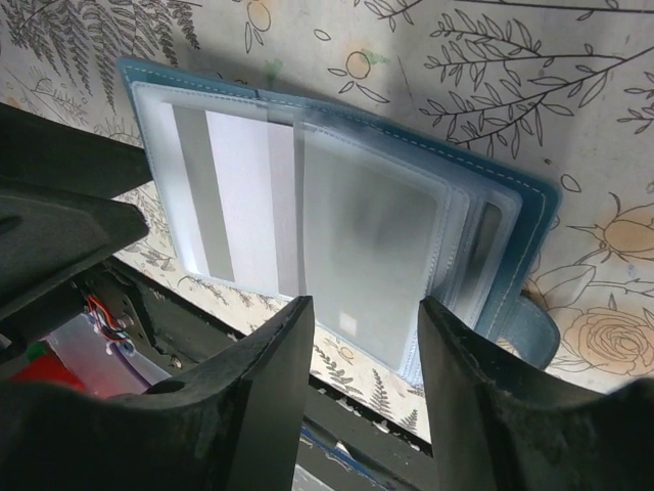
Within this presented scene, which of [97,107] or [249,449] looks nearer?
[249,449]

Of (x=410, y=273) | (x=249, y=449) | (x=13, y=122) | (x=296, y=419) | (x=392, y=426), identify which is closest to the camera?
(x=249, y=449)

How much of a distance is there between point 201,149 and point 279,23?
53 mm

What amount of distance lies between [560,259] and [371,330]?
78 mm

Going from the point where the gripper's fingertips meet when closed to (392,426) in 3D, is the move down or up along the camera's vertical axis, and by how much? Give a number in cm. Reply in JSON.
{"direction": "down", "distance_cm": 7.8}

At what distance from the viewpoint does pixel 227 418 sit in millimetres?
64

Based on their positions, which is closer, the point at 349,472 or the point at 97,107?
the point at 97,107

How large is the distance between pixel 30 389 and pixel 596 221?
4.81 inches

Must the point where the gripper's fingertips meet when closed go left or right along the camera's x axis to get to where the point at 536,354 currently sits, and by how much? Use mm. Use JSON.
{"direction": "right", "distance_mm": 57}

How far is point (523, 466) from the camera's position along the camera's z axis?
54 mm

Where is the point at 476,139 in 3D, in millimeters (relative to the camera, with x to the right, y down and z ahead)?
(42, -30, 121)

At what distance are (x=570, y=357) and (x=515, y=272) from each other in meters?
0.039

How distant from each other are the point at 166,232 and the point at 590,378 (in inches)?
9.12

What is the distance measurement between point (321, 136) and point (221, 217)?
0.219 ft

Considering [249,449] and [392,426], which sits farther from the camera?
[392,426]

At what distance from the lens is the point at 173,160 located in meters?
0.176

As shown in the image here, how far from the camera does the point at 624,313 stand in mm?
120

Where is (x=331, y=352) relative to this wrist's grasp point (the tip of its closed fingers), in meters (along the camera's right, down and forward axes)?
(-0.010, 0.036, 0.082)

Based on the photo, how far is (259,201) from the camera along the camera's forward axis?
0.566 feet

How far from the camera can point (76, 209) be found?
0.149 metres

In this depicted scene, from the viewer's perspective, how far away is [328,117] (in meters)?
0.141

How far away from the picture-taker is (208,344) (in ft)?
1.072

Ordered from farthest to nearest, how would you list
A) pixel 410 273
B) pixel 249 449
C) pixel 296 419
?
pixel 410 273 > pixel 296 419 > pixel 249 449

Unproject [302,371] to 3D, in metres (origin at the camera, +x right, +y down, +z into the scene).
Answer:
(-0.007, 0.036, 0.127)

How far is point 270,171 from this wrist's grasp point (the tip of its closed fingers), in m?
0.058

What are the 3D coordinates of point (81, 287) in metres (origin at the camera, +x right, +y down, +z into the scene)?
(-0.210, 0.037, 0.398)

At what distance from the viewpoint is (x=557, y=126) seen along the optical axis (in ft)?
0.346
